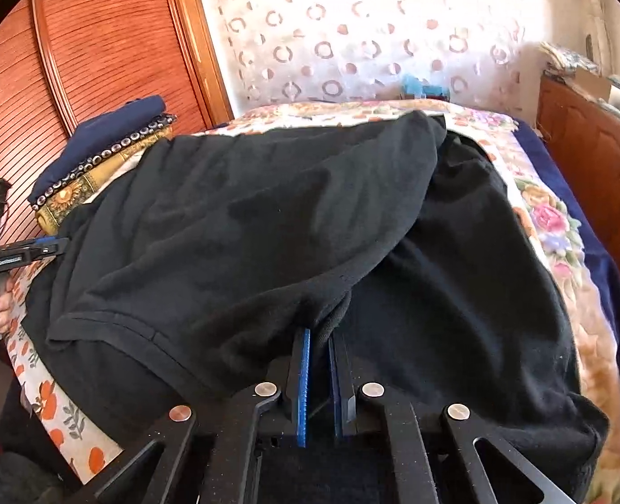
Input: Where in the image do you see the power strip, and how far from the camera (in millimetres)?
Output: I don't see the power strip anywhere in the frame.
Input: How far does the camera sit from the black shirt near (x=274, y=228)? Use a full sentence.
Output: In this image, the depth of the black shirt near (x=274, y=228) is roughly 183 mm.
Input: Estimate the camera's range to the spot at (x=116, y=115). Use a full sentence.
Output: From the lens, the spot at (x=116, y=115) is about 378 mm away.
